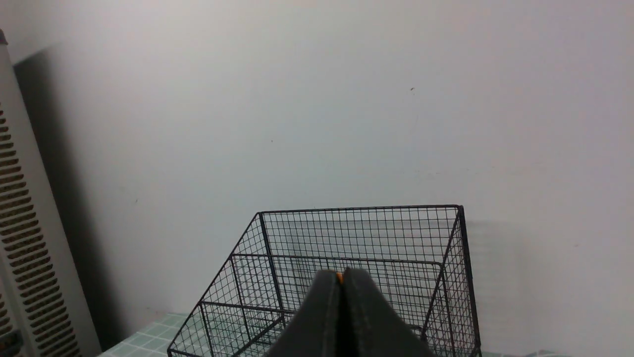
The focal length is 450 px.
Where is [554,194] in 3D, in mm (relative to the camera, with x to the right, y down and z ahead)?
(296, 14, 564)

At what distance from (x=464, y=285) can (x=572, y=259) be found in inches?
5.51

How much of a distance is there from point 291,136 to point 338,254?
8.43 inches

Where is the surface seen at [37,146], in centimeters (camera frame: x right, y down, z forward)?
(-67.9, -9.0, 109.4)

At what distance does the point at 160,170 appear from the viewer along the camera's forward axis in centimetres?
94.3

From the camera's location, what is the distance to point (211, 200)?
0.888 metres

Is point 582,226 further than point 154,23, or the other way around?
point 154,23

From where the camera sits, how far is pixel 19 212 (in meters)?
1.034

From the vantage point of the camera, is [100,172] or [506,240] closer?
[506,240]

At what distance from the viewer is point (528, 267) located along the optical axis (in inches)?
23.84

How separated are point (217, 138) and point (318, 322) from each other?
0.774 m

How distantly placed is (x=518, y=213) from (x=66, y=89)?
0.985 meters

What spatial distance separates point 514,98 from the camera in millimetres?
557

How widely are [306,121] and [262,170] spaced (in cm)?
13.6

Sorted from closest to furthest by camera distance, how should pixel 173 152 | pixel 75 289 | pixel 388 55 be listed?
pixel 388 55 → pixel 173 152 → pixel 75 289

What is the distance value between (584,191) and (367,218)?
298 millimetres

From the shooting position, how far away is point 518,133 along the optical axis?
1.854ft

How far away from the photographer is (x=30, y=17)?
1030 mm

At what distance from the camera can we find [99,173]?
3.471ft

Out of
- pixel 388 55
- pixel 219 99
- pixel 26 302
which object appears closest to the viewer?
pixel 388 55

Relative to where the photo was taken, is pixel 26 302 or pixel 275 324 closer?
pixel 275 324

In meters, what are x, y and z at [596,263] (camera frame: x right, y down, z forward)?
(0.347, 0.099, 0.560)

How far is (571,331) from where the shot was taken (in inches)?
23.59
